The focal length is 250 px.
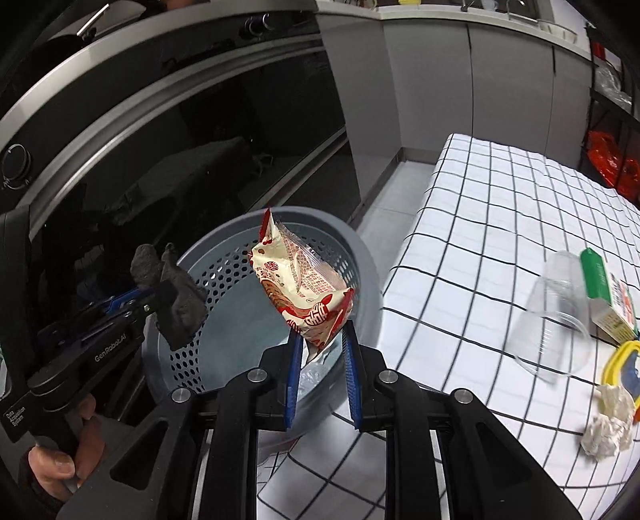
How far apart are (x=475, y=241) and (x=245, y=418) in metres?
0.254

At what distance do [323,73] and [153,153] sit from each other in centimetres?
46.2

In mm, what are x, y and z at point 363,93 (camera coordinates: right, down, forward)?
(137, -586, 638)

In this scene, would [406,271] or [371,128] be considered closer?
[406,271]

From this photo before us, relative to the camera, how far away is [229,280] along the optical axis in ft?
1.146

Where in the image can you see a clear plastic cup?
(556, 312)

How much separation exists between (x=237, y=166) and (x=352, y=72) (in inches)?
19.94

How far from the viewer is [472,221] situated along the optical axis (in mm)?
236

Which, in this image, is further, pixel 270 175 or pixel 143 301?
pixel 270 175

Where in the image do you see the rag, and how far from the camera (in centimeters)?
(176,296), 17.7 centimeters

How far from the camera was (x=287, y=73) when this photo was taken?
38.5 cm

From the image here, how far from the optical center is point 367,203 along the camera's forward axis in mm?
910

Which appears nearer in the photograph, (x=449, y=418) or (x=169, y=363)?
(x=449, y=418)

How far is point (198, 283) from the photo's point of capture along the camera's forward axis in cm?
31.2

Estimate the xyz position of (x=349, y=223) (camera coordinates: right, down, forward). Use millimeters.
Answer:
(96, -168, 820)

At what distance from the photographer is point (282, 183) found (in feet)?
1.625

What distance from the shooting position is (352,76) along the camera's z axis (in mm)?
563

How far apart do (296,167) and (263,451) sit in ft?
1.715

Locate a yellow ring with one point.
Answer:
(620, 360)

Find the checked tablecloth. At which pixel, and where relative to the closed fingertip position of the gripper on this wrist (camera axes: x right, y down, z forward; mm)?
[500,224], offset (204, -92, 94)

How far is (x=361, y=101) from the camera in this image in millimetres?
648
